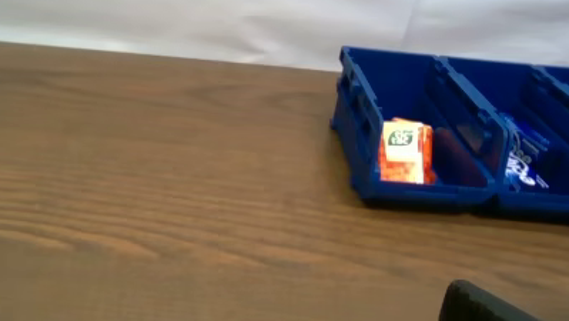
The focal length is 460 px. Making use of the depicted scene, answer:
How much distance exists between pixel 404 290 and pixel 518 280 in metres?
0.087

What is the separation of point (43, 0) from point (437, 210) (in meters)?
0.500

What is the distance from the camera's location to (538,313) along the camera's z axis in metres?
0.337

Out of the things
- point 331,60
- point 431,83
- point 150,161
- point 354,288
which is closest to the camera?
point 354,288

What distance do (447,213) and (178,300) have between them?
0.776ft

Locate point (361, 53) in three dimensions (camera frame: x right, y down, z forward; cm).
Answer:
(7.4, -10.6, 46.9)

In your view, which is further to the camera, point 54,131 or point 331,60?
point 331,60

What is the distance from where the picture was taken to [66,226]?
12.61 inches

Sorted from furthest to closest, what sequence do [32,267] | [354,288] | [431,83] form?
[431,83] → [354,288] → [32,267]

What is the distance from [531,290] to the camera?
0.354m

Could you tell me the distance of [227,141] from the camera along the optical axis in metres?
0.449

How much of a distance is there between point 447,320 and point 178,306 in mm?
220

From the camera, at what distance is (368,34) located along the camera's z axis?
0.584 meters

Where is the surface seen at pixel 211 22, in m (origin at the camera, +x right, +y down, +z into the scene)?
(-0.090, -0.171, 0.559)

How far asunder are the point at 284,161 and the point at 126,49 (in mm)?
284

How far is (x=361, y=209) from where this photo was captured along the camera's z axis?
15.62 inches

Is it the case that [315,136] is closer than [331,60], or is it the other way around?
[315,136]

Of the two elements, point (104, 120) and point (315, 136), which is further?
point (315, 136)

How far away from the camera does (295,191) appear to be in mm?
403

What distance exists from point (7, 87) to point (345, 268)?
0.401 metres

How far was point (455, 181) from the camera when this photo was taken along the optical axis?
0.420 m

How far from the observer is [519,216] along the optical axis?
419mm

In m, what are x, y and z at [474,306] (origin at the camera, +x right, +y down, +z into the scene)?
(0.033, 0.026, 0.089)
